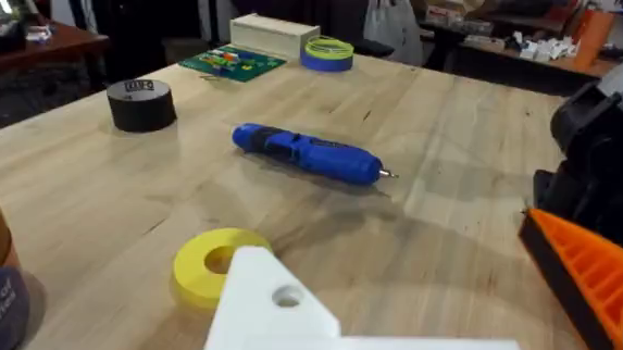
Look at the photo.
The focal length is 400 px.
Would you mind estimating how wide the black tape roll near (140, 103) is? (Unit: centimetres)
That'd be about 8.4 cm.
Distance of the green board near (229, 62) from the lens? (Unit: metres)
Maybe 0.827 m.
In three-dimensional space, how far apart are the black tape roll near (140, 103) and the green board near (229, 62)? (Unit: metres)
My estimate is 0.325 m.
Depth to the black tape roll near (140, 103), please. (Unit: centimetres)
Looks like 54.5 cm.
